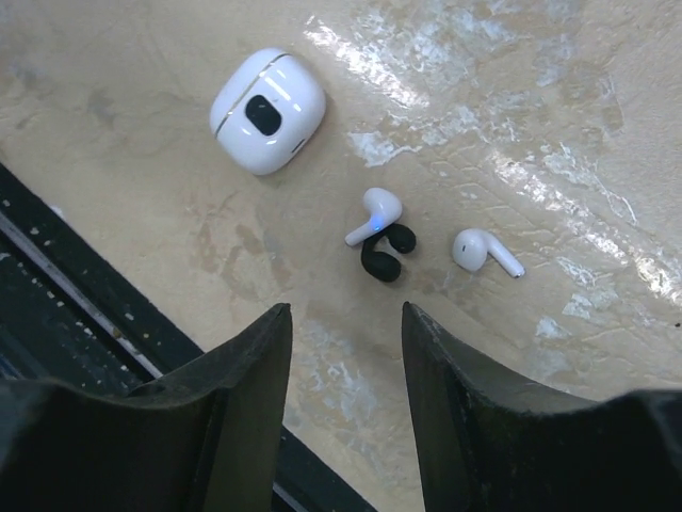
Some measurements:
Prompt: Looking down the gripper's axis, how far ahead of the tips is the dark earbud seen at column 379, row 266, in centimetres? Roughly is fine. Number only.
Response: 4

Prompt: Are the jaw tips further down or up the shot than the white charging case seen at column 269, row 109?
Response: down

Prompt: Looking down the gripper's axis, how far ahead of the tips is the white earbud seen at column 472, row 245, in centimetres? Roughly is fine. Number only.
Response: 4

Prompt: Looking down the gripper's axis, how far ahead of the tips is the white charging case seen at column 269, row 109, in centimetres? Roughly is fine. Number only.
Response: 9

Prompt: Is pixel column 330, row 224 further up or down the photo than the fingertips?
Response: up

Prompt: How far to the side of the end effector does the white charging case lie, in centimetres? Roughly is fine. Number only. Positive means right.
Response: -3

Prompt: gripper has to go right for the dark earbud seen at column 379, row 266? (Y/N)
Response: Y

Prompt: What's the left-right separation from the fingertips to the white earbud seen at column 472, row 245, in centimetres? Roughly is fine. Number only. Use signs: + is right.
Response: 5

